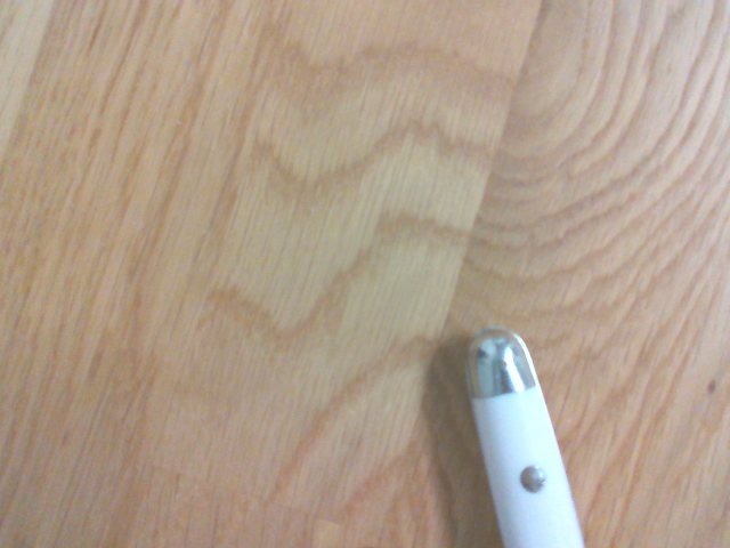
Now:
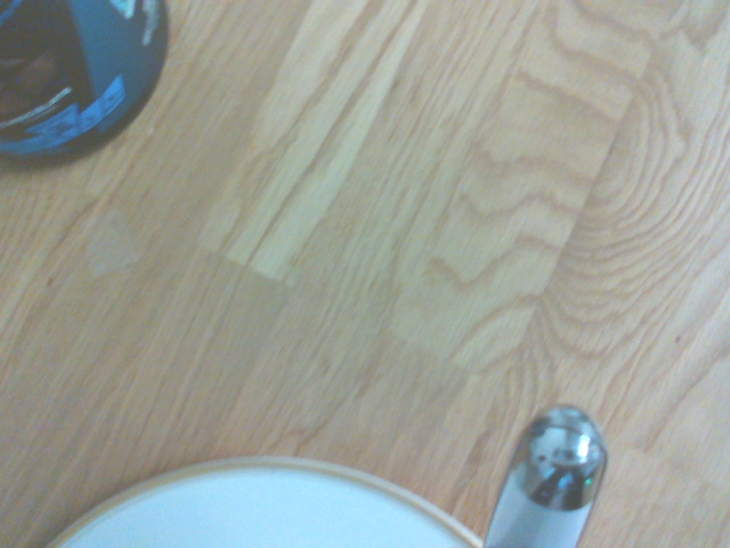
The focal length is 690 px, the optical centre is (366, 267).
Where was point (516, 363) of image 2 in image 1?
[408, 481]
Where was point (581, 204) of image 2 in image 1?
[496, 134]
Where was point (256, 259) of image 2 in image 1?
out of view
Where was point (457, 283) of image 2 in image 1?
[269, 335]
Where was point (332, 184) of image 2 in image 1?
out of view
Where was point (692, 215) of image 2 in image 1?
[715, 129]
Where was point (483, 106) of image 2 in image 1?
out of view
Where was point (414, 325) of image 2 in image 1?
[191, 438]
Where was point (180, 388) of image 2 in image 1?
out of view
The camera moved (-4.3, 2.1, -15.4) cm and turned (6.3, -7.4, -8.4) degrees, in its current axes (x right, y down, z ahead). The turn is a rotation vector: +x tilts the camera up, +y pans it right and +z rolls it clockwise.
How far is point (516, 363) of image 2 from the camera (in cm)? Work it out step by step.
Match in image 1: (408, 481)
Lens distortion: small
With the camera's turn undone = (408, 481) rotated by (-6.3, 7.4, 8.4) degrees = (463, 582)
Shift in y = 582 - 363 = 219 px
Pixels from centre = 582 - 267 = 315 px
Depth = (focal length · move down - pixels from centre · move ahead) / shift = (690 · 2.1 - 315 · (-15.4)) / 219 = (1449 - (-4851)) / 219 = 6300 / 219 = 28.8 cm
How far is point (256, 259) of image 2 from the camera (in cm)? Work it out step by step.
Match in image 1: out of view, so can't triangulate
Estimated depth ≈ 30.3 cm
